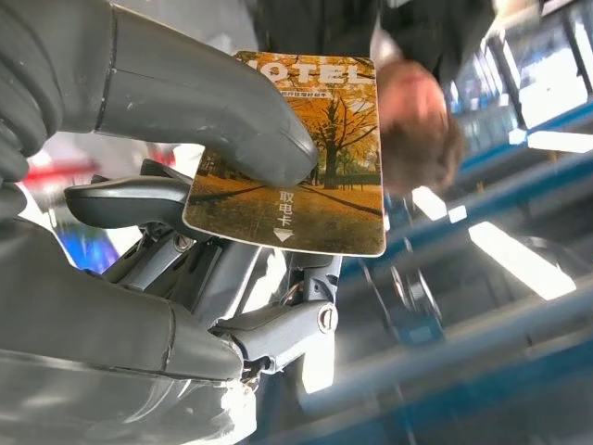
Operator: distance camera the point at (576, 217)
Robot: Its depth is about 11.3 feet.
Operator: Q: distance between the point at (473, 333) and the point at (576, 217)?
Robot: roughly 6.1 feet
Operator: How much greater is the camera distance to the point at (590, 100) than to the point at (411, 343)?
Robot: About 7.8 feet further away.
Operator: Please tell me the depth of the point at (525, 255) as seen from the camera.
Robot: Roughly 9.4 feet from the viewpoint.
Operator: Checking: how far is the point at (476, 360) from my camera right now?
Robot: Approximately 8.2 feet.
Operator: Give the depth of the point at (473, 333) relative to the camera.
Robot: Estimated at 8.0 feet.
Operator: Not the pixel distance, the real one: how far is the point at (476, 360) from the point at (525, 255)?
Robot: Close to 3.0 feet.
